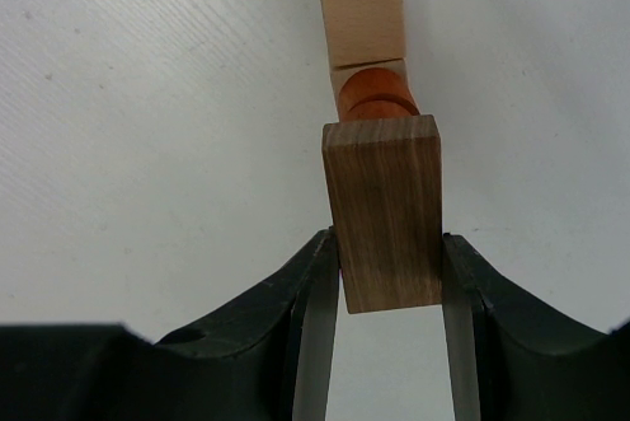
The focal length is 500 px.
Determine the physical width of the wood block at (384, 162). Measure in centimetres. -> 2.9 centimetres
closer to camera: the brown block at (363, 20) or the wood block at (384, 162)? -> The wood block
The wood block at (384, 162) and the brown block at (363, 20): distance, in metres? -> 0.077 metres
